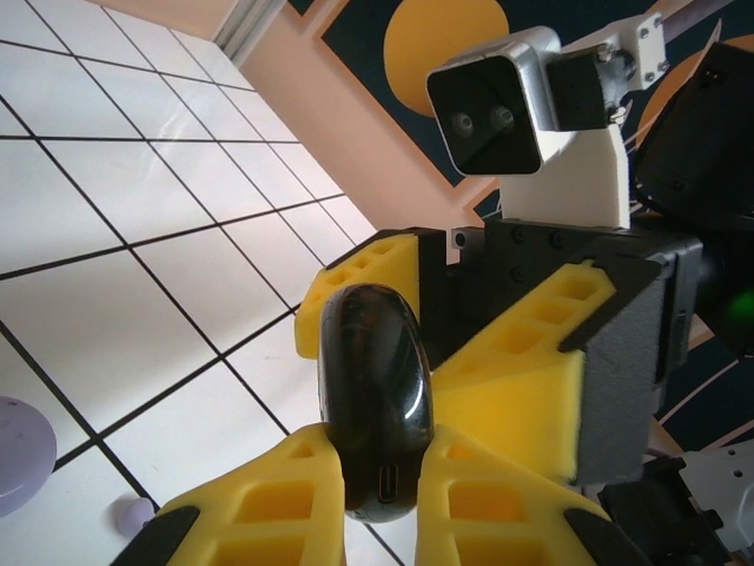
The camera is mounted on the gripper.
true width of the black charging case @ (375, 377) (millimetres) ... 21
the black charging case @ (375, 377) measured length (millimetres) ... 45
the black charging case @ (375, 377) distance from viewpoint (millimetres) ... 81
